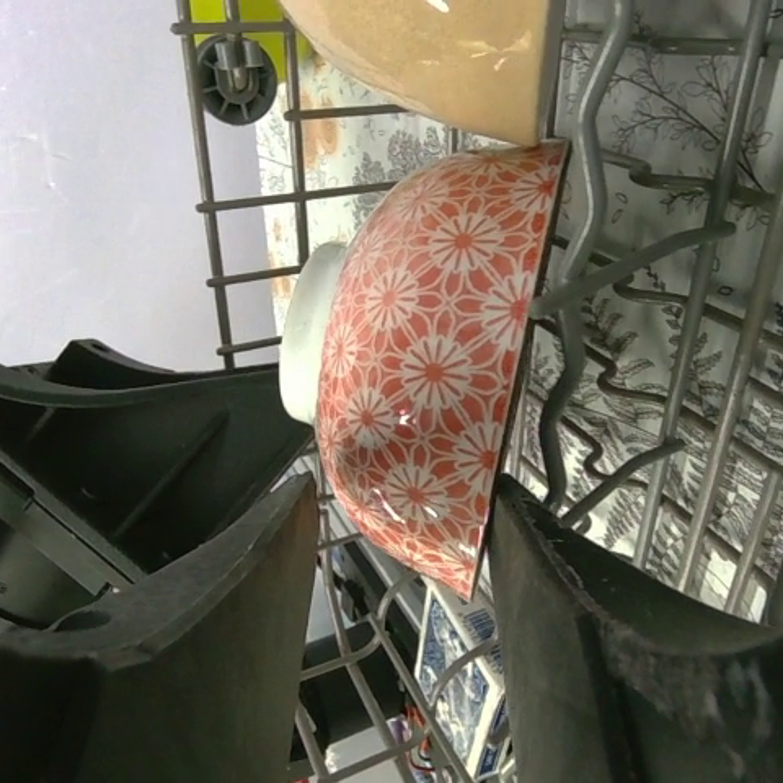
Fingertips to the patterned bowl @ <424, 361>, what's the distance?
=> 3 centimetres
